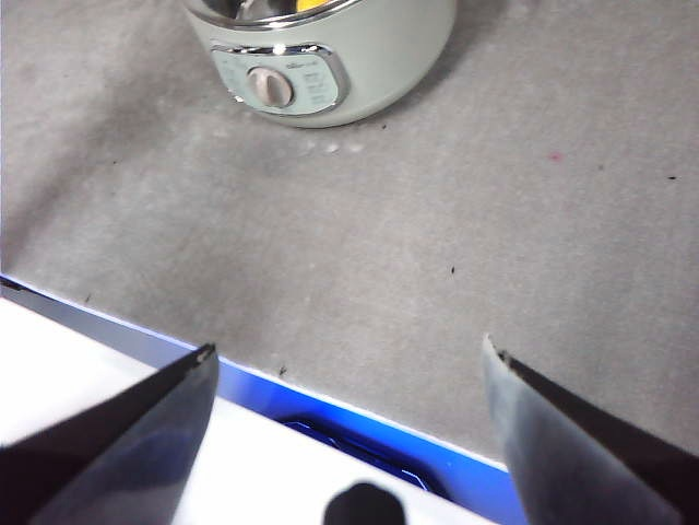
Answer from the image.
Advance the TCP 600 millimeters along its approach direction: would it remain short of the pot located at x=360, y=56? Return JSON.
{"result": false}
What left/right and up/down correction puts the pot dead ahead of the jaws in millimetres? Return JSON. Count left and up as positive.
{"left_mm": -3, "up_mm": 82}
